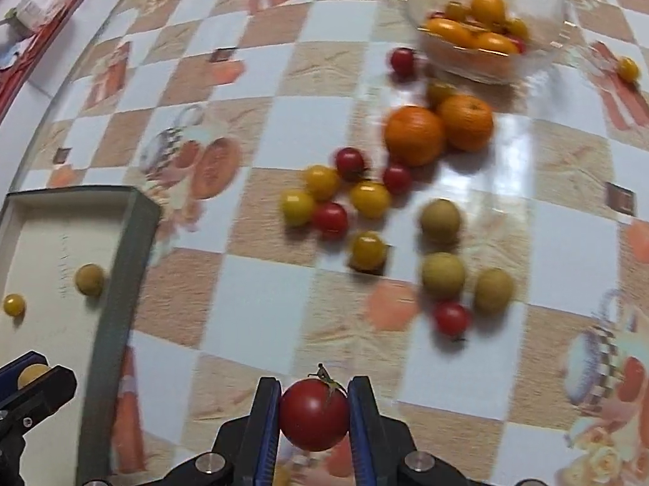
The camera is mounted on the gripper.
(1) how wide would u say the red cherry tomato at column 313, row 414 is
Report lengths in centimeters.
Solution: Approximately 2.1 centimeters
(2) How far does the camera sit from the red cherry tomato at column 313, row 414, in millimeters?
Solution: Approximately 102 millimeters
